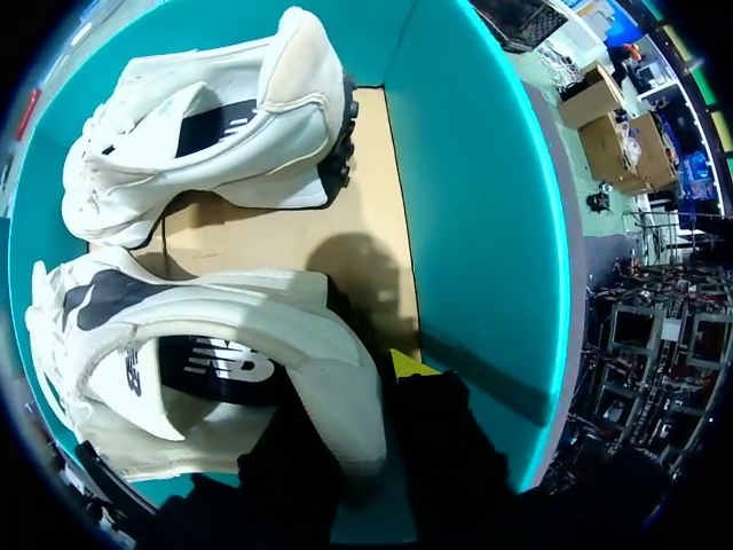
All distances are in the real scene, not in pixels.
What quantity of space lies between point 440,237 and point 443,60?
10.1 centimetres

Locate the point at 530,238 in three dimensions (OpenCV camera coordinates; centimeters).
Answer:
(5.2, -0.8, 6.8)

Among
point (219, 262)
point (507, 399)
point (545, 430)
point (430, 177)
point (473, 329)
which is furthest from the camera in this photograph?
point (219, 262)

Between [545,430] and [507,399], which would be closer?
[545,430]

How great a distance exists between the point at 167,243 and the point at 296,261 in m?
0.122

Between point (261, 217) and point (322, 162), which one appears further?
point (261, 217)

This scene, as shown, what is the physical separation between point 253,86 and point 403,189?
0.136m

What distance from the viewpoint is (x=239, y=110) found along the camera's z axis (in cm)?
12.4

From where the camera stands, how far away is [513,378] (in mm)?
79

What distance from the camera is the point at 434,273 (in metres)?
0.150

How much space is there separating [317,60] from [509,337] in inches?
5.28

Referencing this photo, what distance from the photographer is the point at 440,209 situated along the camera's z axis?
0.131 meters

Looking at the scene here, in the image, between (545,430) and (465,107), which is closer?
(545,430)

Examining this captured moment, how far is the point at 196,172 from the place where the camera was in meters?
0.083

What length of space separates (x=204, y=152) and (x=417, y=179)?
0.423ft

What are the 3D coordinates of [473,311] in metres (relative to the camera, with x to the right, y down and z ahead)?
(0.050, 0.023, 0.110)

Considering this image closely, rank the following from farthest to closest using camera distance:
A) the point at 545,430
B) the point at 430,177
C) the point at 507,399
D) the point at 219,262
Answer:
the point at 219,262 > the point at 430,177 > the point at 507,399 > the point at 545,430

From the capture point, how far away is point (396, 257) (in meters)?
0.188

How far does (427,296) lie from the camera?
6.55 inches

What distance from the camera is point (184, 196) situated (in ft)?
0.516

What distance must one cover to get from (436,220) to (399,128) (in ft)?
0.292

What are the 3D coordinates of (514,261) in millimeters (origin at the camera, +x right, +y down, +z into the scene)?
(52, -1, 77)

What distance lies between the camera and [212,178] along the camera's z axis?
0.091 meters
